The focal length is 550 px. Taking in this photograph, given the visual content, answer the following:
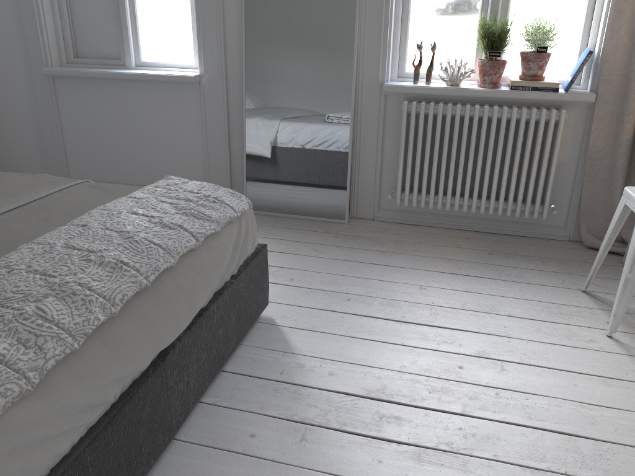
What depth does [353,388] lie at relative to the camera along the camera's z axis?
73.8 inches

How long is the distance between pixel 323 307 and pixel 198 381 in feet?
2.59

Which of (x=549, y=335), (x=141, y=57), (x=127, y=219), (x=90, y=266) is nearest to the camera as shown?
(x=90, y=266)

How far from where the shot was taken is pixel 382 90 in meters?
3.04

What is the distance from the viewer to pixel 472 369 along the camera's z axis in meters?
1.99

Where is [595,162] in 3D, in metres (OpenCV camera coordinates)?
(1.47, -0.39, 2.90)

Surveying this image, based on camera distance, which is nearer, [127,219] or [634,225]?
[127,219]

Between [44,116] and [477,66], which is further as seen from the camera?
[44,116]

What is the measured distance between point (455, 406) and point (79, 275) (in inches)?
48.0

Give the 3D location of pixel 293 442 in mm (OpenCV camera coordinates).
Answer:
(-71, 618, 1644)

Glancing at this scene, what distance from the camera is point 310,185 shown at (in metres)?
3.33

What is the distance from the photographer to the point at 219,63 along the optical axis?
10.8 feet

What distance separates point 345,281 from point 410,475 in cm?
118

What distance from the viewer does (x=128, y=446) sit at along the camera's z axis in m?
1.36

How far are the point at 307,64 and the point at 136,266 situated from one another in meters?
2.04

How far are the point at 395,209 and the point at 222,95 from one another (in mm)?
1264

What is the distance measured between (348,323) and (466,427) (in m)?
0.70

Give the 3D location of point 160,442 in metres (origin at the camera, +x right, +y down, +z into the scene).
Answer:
(-0.43, 0.57, 1.52)

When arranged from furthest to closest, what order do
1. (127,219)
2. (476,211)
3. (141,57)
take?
1. (141,57)
2. (476,211)
3. (127,219)

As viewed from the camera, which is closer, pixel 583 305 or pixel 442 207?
pixel 583 305

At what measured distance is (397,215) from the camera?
3358 millimetres

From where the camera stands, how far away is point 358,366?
1.99 m

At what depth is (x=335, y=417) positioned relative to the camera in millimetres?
1744
